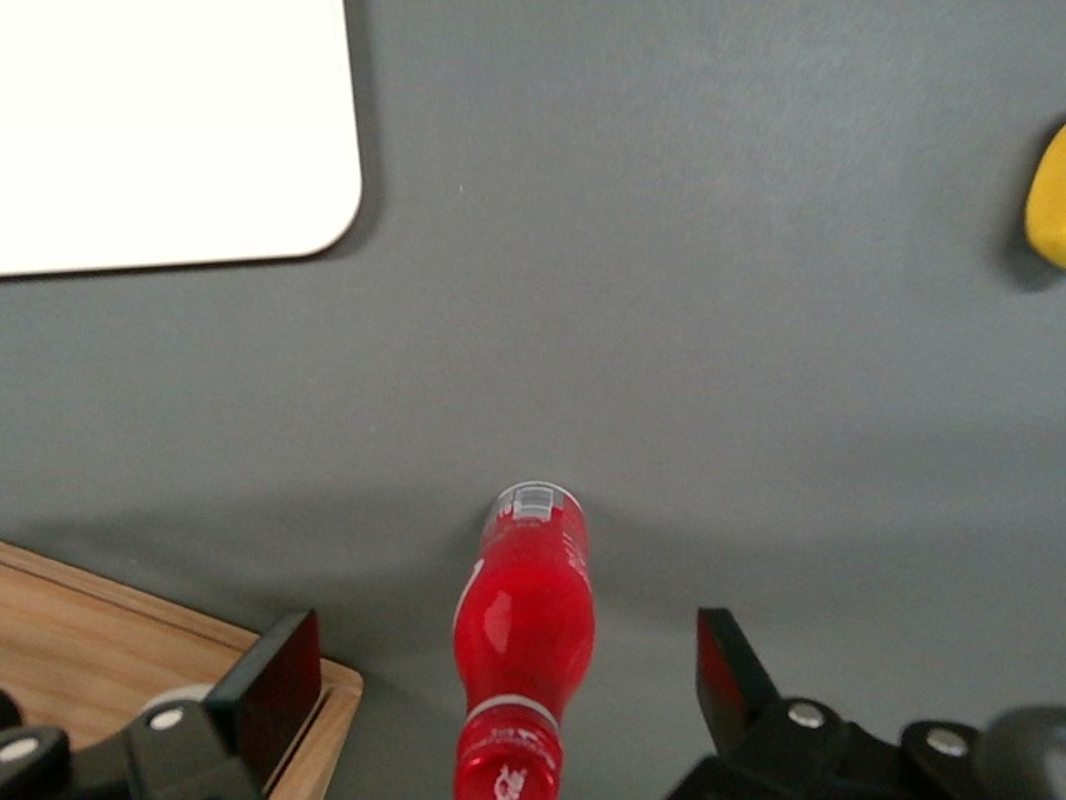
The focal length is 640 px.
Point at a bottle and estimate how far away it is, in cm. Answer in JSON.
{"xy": [523, 615], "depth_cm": 19.4}
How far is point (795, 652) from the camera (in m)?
0.345
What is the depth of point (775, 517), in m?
0.333
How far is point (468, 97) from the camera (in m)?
0.298
